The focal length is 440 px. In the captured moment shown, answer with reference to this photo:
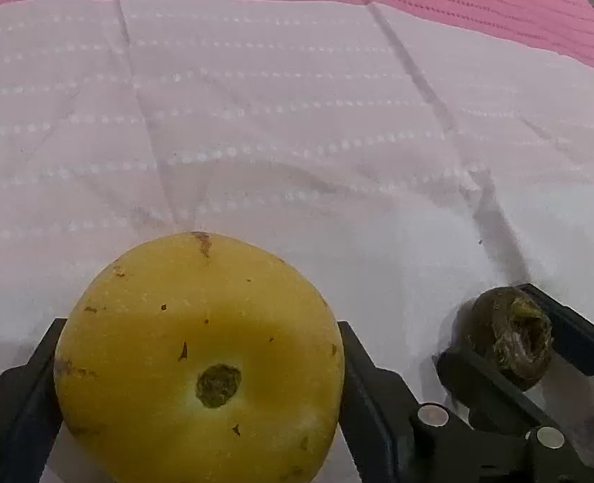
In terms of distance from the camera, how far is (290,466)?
0.278ft

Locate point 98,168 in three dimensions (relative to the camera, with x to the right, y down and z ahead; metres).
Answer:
(-0.066, -0.025, 0.135)

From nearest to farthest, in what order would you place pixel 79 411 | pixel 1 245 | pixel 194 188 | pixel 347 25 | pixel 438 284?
1. pixel 79 411
2. pixel 1 245
3. pixel 194 188
4. pixel 438 284
5. pixel 347 25

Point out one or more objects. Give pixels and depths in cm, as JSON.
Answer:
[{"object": "large round fruit", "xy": [199, 378], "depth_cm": 8.2}, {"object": "small fruit", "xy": [509, 334], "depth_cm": 14.6}]

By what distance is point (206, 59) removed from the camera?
0.171m

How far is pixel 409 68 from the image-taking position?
21.6cm

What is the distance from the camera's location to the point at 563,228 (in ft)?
0.717

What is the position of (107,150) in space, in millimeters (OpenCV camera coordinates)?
(-65, -32, 139)

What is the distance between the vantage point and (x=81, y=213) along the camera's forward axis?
127 millimetres

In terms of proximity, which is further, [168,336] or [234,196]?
[234,196]

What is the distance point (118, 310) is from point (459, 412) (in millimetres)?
130

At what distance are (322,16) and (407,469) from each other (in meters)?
0.211

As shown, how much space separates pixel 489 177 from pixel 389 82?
0.219ft

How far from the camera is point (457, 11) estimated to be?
275 mm

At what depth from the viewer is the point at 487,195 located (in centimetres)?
18.7

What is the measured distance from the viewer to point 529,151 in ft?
0.763

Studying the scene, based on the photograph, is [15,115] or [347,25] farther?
[347,25]

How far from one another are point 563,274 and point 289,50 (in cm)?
18.1
